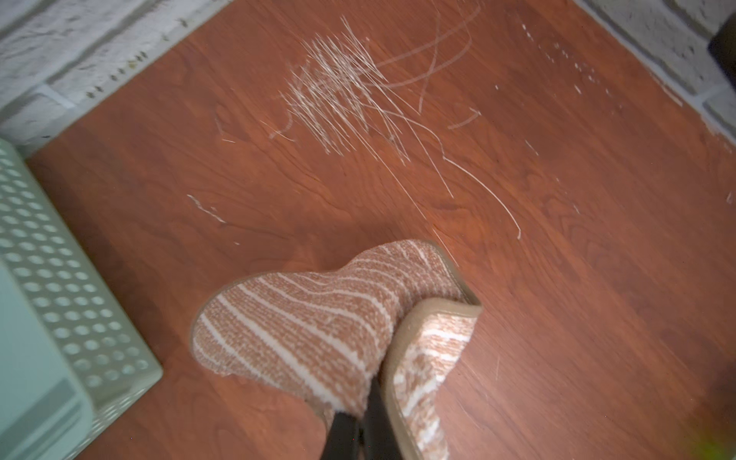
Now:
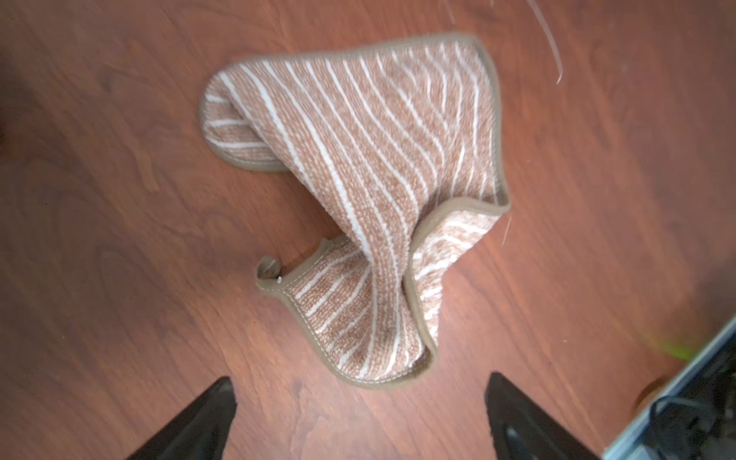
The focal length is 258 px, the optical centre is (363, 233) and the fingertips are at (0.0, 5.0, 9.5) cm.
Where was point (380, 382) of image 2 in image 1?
out of view
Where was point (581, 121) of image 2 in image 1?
[546, 263]
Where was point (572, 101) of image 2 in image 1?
[534, 249]
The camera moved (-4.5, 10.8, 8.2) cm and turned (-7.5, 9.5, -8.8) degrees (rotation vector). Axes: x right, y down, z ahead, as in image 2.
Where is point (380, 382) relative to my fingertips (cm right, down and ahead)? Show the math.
Match in image 1: out of view, so can't triangulate
Depth by eye: about 18.0 cm
Right of the camera: about 1.2 cm
Down from the camera: about 9.8 cm
From the fingertips = (right, down, depth) - fingertips = (1.2, 9.8, 18.0) - (0.0, 5.0, 9.5) = (1.2, 4.8, 8.5) cm
Would closing now pinch that exact spot? no
